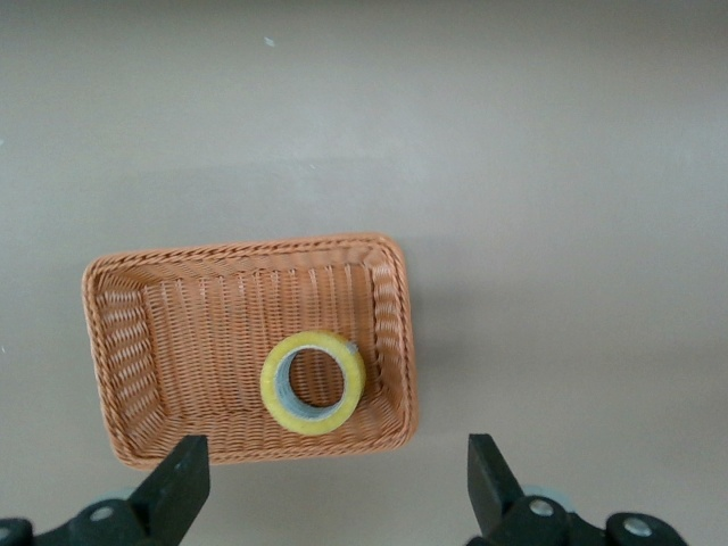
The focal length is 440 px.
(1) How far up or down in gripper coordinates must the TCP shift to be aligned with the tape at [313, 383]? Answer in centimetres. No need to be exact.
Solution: You'd move 10 centimetres down.
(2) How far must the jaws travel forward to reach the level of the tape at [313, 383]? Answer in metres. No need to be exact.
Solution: About 0.37 metres along the axis.
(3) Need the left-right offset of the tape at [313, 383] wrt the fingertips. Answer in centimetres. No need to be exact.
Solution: Close to 6 centimetres left.
